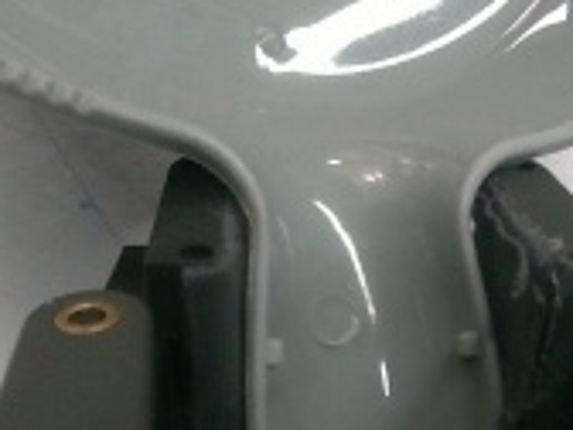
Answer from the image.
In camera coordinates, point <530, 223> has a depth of 86 millimetres.
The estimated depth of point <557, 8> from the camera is 130 millimetres.
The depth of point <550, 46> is 123 millimetres.
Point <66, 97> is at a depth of 85 millimetres.
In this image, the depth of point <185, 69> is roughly 117 millimetres.
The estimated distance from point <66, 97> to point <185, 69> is 34 millimetres.
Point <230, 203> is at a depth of 91 millimetres.
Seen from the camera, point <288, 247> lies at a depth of 92 millimetres.
